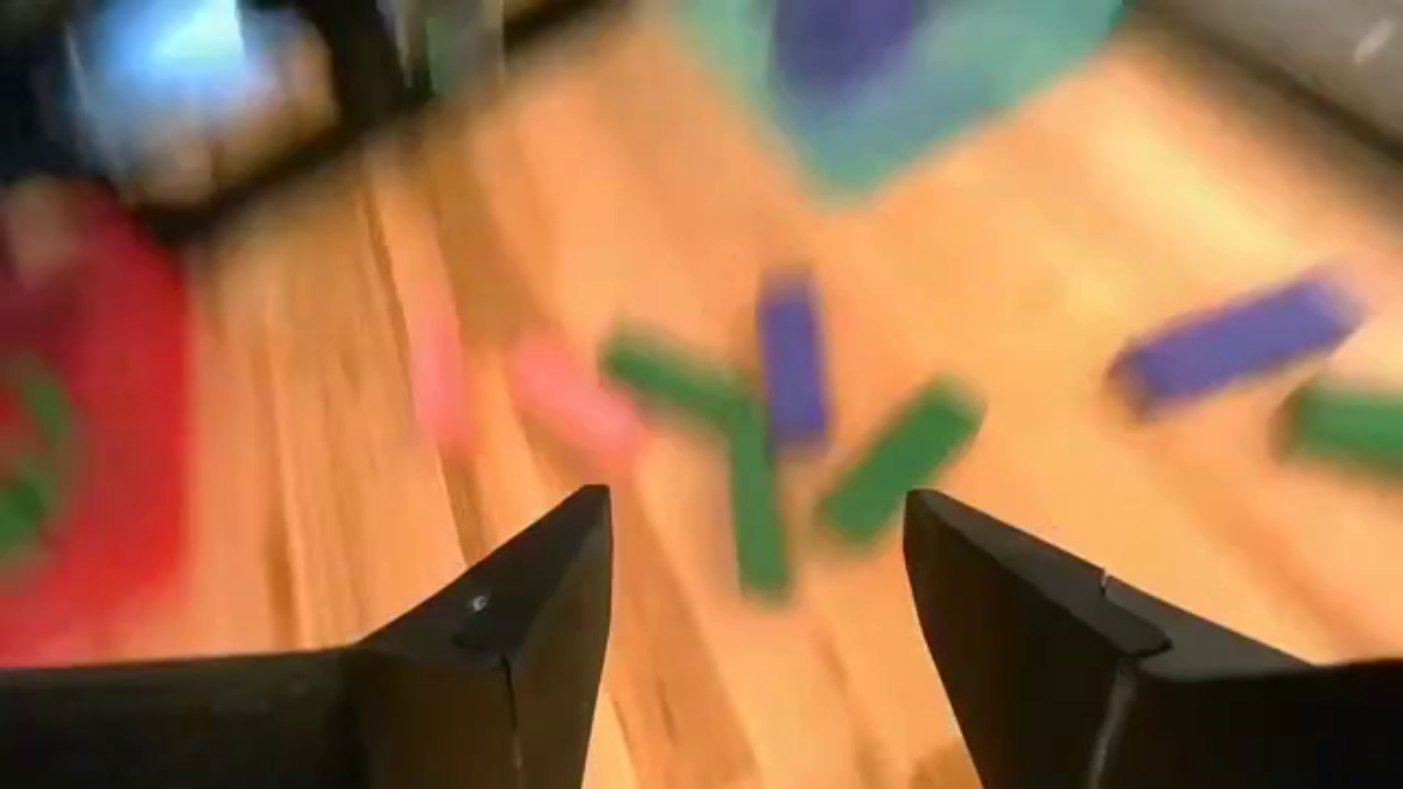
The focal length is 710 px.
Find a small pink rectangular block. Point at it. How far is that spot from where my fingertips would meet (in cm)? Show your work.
Where the fingertips would meet: at (784, 516), depth ≈ 10.9 cm
Small pink rectangular block: at (586, 413), depth ≈ 32.6 cm
Ahead = object depth − fingertip depth = 32.6 − 10.9 = 21.7 cm
Right of the fingertips ≈ -7.0 cm
Down from the fingertips ≈ -1.0 cm
Total distance = √(ahead² + right² + down²) = √(21.7² + (-7.0)² + (-1.0)²) = 22.8 cm
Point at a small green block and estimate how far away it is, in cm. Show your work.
Position in the image: (1342, 415)
Opposite edges: (1341, 458), (1352, 384)
Size in the image = √((1352 − 1341)² + (458 − 384)²) = 75 px
Actual size ≈ 2.5 cm
Distance = focal length × actual size ÷ size in the image = 710 × 2.5 ÷ 75 = 23.7 cm
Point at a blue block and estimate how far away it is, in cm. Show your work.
Position in the image: (1224, 342)
Opposite edges: (1224, 307), (1249, 375)
Size in the image = √((1249 − 1224)² + (375 − 307)²) = 72 px
Actual size ≈ 2.7 cm
Distance = focal length × actual size ÷ size in the image = 710 × 2.7 ÷ 72 = 26.6 cm
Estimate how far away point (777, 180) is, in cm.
36.9
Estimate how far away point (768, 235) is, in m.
0.354
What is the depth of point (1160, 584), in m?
0.238
